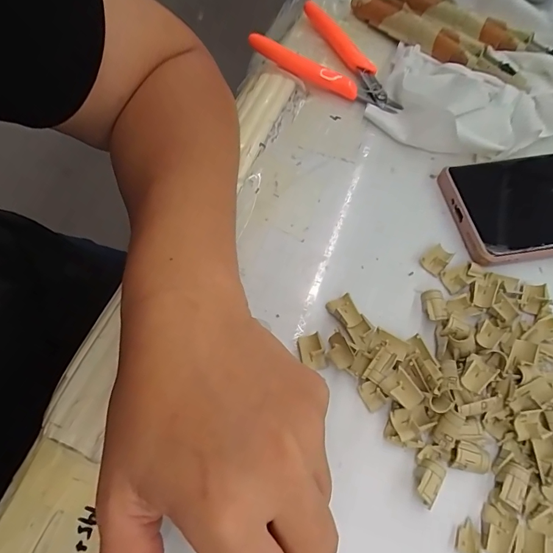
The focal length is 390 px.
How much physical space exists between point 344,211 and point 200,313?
149 millimetres

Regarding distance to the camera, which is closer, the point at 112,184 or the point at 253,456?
the point at 253,456

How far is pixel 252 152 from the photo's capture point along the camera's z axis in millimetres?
275

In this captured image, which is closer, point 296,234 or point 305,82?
point 296,234

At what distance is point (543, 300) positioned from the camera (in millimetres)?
236

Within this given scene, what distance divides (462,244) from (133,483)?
0.754ft

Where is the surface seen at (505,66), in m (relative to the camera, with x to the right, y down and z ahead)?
(0.171, -0.158, 0.298)

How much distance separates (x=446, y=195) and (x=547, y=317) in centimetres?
9.6

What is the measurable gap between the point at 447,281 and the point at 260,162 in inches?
5.78

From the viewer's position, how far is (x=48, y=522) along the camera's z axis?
181 mm

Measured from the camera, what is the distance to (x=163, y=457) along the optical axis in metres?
0.116

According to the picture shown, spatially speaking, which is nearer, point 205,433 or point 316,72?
point 205,433

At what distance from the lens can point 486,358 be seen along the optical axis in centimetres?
21.7

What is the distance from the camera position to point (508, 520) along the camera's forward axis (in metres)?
0.190

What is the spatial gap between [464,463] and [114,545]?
0.162 metres

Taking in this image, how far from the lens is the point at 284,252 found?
0.807ft

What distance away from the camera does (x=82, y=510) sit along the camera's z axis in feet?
0.603

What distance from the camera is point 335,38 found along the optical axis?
1.067ft

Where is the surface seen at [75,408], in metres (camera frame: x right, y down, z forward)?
(-0.102, 0.067, 0.197)

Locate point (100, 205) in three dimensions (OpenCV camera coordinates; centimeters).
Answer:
(-49.7, -20.0, 110.2)

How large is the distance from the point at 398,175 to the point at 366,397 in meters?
0.159

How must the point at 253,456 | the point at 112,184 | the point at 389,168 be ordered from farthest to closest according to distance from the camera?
the point at 112,184
the point at 389,168
the point at 253,456

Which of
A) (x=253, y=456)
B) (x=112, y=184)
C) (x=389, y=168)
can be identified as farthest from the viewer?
(x=112, y=184)
